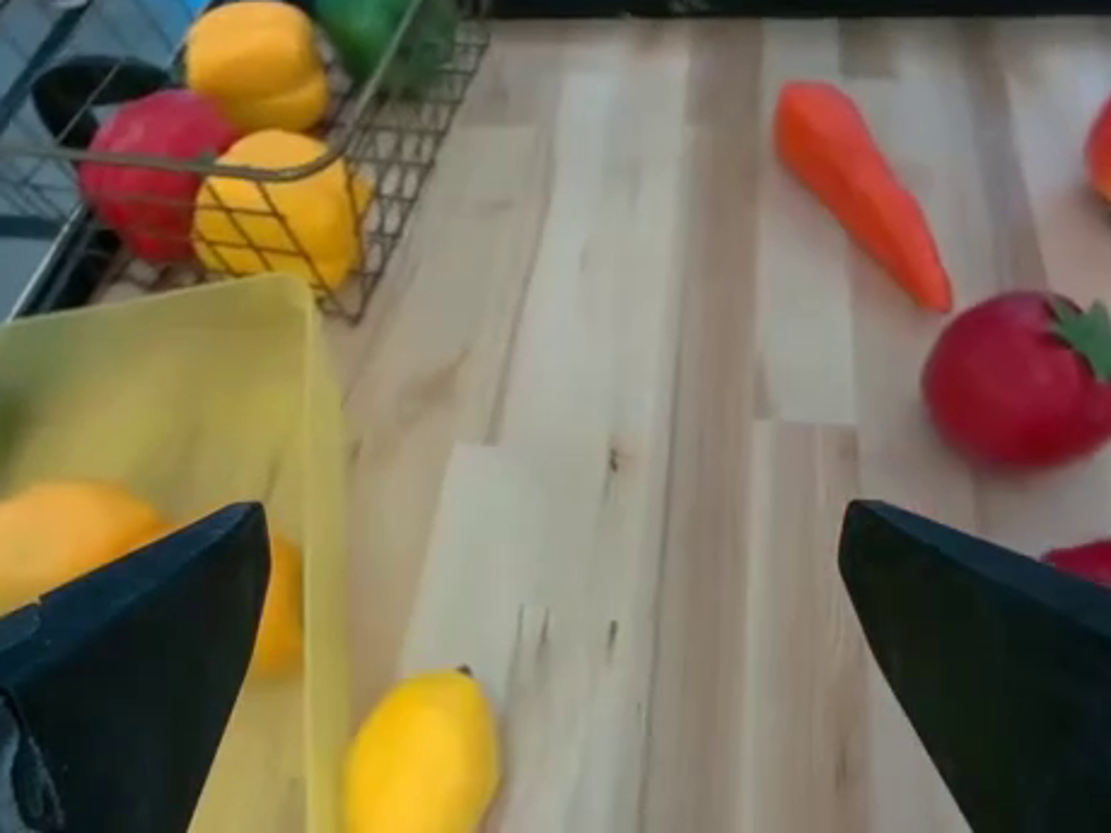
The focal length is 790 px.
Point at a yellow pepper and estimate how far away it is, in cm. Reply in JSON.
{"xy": [252, 59], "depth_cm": 43.3}
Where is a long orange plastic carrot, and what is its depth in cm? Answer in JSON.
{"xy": [827, 148], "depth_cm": 38.7}
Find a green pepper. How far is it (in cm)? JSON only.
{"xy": [365, 25], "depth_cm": 44.5}
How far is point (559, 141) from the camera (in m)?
0.457
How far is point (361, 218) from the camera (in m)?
0.408
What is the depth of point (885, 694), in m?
0.282
